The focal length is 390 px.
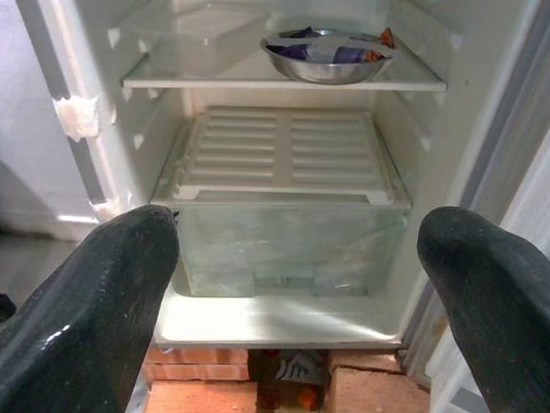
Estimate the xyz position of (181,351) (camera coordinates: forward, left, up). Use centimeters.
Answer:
(69.3, 16.6, -25.6)

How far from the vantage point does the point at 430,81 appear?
0.454m

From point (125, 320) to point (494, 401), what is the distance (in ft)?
0.236

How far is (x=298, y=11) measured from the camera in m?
0.640

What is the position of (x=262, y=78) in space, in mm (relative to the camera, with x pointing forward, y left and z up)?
(458, 15, 149)

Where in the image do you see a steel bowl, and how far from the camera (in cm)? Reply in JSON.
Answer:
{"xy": [329, 57], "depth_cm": 42.9}

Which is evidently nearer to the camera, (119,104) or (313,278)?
(119,104)

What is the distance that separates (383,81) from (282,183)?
0.631 ft

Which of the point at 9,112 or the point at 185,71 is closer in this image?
the point at 185,71

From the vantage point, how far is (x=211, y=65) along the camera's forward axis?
0.456 meters

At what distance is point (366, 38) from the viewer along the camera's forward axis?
0.479 metres

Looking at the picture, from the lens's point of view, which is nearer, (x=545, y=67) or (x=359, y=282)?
(x=545, y=67)

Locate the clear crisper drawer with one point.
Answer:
(287, 244)

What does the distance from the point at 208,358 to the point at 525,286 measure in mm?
713

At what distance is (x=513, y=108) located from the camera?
0.351 metres

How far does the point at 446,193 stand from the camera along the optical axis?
461mm

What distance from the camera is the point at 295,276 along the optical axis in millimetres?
680

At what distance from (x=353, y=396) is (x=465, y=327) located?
2.045 feet

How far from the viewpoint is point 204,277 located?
26.52 inches
